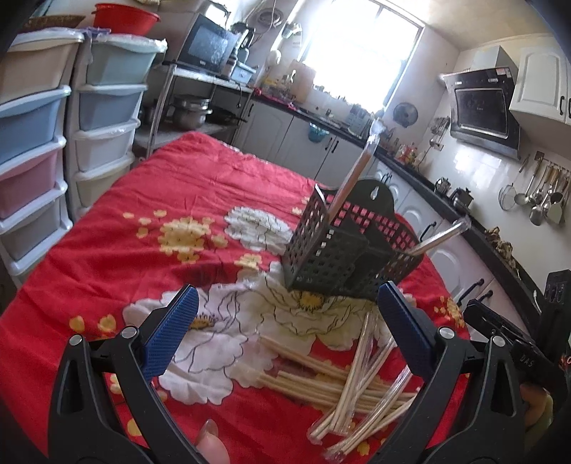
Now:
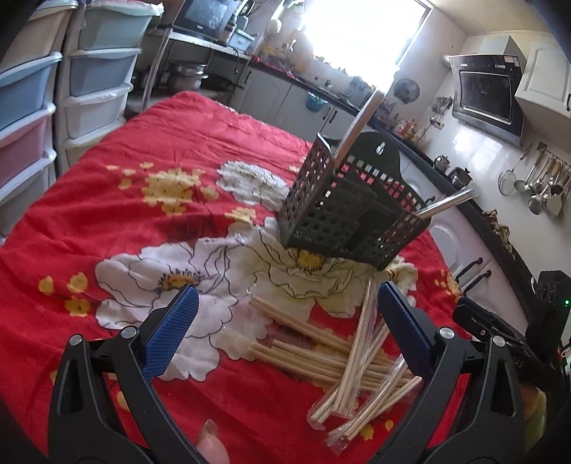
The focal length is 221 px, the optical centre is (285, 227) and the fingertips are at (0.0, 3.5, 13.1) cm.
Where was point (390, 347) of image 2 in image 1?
[386, 372]
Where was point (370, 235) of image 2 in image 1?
[366, 274]
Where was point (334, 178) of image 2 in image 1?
[331, 228]
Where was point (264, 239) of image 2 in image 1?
[269, 284]
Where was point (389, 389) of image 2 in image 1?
[384, 411]
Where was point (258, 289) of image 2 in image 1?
[265, 329]
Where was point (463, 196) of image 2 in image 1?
[454, 230]
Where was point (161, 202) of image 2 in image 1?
[176, 252]
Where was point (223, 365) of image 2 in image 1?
[236, 392]
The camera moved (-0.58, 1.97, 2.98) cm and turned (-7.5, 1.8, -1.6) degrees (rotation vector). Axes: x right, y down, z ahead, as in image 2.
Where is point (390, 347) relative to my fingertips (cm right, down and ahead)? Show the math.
In image 1: (386, 372)
Lens distortion: too large to triangulate
Estimated depth ≈ 20.6 cm
Right of the camera ≈ 12.2 cm
Down from the camera ≈ 13.8 cm
Offset = (right, down, depth) - fingertips = (12.2, 13.8, 20.6) - (0.0, 3.5, 13.1) = (12.2, 10.3, 7.5) cm
Between the fingers? no
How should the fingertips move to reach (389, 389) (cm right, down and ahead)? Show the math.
In image 1: (384, 411)
Lens distortion: too large to triangulate
Estimated depth ≈ 15.1 cm
Right of the camera ≈ 10.1 cm
Down from the camera ≈ 15.6 cm
Offset = (right, down, depth) - fingertips = (10.1, 15.6, 15.1) - (0.0, 3.5, 13.1) = (10.1, 12.1, 2.0) cm
Between the fingers? no
